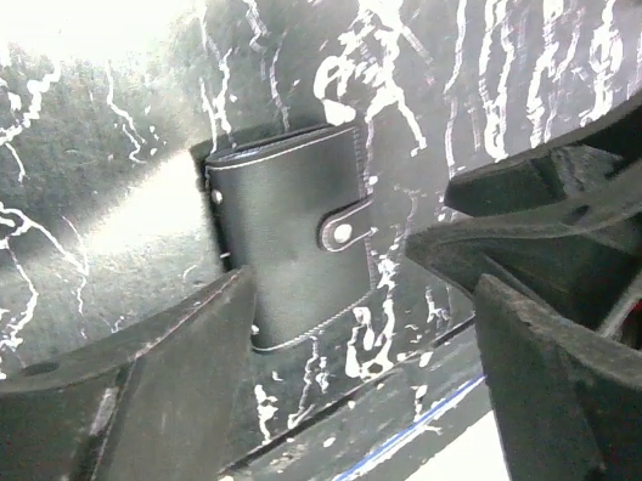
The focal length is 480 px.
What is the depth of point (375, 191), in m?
0.281
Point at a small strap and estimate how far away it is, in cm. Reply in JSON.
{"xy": [347, 225], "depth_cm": 24.3}
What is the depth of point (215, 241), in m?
0.224
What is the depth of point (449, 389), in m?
0.409
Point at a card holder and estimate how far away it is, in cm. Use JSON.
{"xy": [291, 198], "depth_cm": 22.2}
